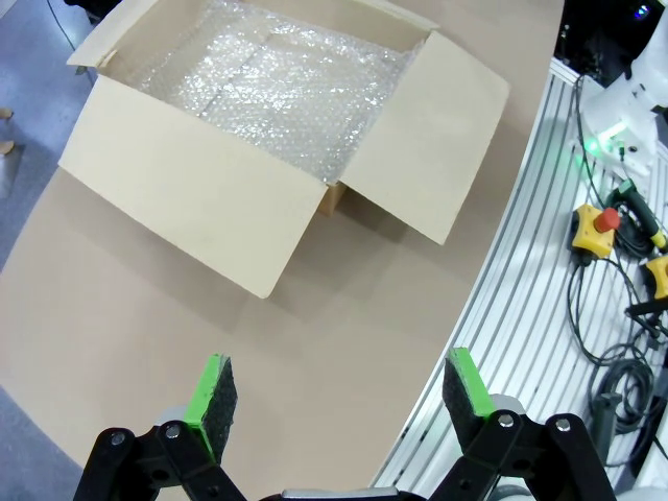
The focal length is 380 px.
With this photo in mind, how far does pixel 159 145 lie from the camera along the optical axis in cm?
37.1

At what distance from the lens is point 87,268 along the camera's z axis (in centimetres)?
42.6

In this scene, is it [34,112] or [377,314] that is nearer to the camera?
[377,314]

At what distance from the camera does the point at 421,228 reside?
14.16 inches

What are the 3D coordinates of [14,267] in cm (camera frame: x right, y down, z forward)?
(-47.4, 1.7, 41.8)

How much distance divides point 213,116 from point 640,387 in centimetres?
92.1

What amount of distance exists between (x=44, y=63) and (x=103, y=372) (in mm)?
2259

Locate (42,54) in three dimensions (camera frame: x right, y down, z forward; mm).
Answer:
(-1787, -1236, 1575)

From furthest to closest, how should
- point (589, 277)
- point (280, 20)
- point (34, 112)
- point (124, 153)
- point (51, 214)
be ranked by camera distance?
point (34, 112)
point (589, 277)
point (280, 20)
point (51, 214)
point (124, 153)

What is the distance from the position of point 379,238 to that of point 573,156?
0.540 m

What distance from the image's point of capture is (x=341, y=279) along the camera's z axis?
0.442 m

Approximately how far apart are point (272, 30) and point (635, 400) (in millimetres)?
955

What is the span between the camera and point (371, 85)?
48.2 centimetres

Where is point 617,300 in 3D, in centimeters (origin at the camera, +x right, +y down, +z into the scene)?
(56.9, 8.8, 60.4)

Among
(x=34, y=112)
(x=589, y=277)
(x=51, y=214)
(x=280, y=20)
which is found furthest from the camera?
(x=34, y=112)

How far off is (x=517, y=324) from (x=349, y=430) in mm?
358

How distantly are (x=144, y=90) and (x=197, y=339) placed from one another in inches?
14.45

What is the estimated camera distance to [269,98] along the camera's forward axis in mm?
478

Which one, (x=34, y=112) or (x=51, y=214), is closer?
(x=51, y=214)

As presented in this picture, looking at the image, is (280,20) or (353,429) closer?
(353,429)

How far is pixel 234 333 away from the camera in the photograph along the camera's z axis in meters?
0.422

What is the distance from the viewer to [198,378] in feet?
1.339

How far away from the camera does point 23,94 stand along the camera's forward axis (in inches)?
59.61
